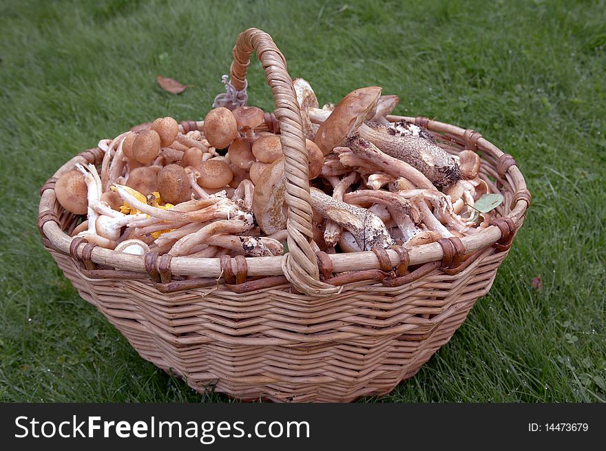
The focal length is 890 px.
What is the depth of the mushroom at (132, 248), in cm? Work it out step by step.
Edge pixels: (116, 245), (149, 249)
Physical size ≈ 2.9 cm
Size in the image = √((149 - 116)² + (249 - 245)²) = 33 px
Distance = focal length · physical size / size in the image = 890 · 2.9 / 33 = 78.2 cm
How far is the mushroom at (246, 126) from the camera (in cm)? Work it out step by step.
Edge pixels: (251, 106), (251, 141)
Physical size ≈ 3.4 cm
Size in the image = 141 - 106 = 35 px
Distance = focal length · physical size / size in the image = 890 · 3.4 / 35 = 86.5 cm
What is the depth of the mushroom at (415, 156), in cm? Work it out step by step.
Edge pixels: (367, 121), (458, 180)
Physical size ≈ 10.3 cm
Size in the image = √((458 - 367)² + (180 - 121)²) = 108 px
Distance = focal length · physical size / size in the image = 890 · 10.3 / 108 = 84.9 cm
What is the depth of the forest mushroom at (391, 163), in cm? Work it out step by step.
Edge pixels: (348, 142), (438, 191)
Physical size ≈ 9.6 cm
Size in the image = √((438 - 348)² + (191 - 142)²) = 102 px
Distance = focal length · physical size / size in the image = 890 · 9.6 / 102 = 83.8 cm
